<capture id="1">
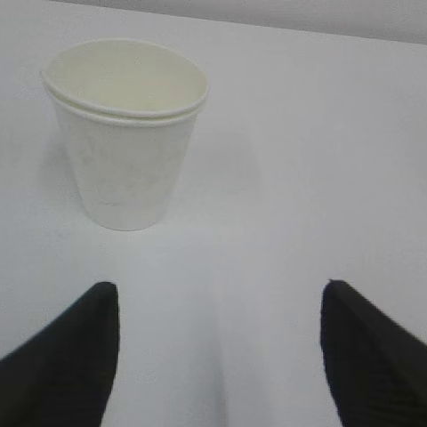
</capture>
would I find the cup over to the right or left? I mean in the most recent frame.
Left.
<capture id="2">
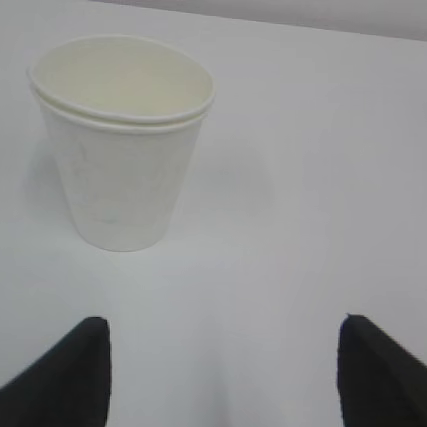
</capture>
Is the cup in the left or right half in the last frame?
Left.
